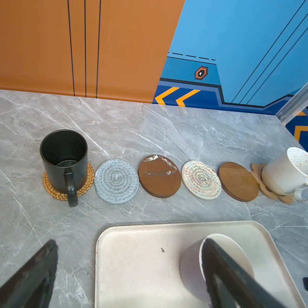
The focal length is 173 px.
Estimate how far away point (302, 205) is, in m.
0.470
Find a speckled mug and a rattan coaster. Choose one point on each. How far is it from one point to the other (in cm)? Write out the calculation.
Speckled mug: pixel (290, 170), depth: about 40.9 cm
Rattan coaster: pixel (86, 184), depth: about 38.1 cm
Difference across the image: about 47.7 cm
Depth difference = 40.9 - 38.1 = 2.8 cm
Distance = sqrt(difference across the image^2 + depth difference^2) = sqrt(47.7^2 + 2.8^2) = 47.8 cm
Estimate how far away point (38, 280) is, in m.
0.075
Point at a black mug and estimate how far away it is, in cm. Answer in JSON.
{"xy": [64, 157], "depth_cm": 38.3}
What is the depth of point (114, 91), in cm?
58.8
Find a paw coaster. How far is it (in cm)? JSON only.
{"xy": [259, 181], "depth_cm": 48.2}
